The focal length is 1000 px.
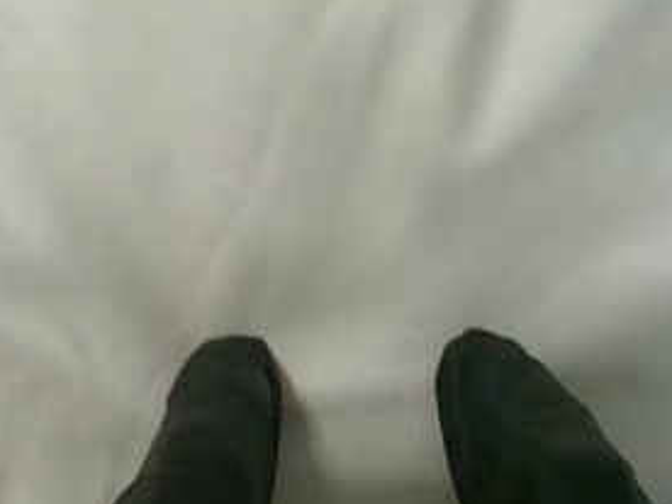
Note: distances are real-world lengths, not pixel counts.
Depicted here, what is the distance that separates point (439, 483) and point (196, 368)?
2.9 cm

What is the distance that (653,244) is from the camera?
0.339 feet

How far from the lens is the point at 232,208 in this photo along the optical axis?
0.333ft

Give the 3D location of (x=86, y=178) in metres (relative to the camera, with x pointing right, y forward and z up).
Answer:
(-0.026, 0.101, 0.007)

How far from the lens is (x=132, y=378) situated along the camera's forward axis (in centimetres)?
10.9

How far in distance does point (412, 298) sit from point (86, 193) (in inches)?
1.41

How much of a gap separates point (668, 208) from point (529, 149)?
0.61 inches

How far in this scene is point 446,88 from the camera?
0.097m

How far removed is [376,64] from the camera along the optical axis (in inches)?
3.80

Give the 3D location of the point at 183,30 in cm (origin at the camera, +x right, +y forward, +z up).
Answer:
(-1.5, 9.6, 2.1)

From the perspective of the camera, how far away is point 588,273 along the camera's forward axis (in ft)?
0.343

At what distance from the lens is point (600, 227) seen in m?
0.103

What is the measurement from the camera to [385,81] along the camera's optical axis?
97 millimetres

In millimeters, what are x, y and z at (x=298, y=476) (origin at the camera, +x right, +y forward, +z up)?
(-4, 108, -25)

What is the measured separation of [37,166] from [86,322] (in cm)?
1.8

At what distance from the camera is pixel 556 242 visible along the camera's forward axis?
10.4 cm

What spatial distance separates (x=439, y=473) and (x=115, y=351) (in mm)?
38
